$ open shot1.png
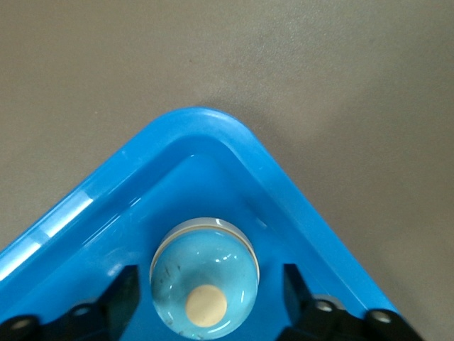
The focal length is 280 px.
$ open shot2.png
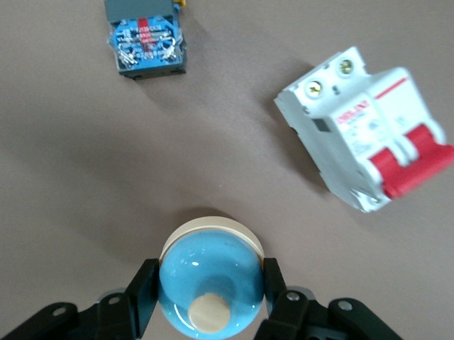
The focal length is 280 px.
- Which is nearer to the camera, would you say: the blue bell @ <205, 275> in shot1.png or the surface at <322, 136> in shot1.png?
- the blue bell @ <205, 275> in shot1.png
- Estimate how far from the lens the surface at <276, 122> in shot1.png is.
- approximately 16.9 cm
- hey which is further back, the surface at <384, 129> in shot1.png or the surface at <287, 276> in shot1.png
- the surface at <384, 129> in shot1.png
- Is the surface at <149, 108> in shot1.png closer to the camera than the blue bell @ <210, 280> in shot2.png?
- no
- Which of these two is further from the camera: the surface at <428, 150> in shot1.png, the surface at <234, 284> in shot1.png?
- the surface at <428, 150> in shot1.png
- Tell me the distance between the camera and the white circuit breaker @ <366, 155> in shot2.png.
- approximately 11.2 cm
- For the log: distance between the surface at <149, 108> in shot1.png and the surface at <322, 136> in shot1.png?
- approximately 10.7 cm
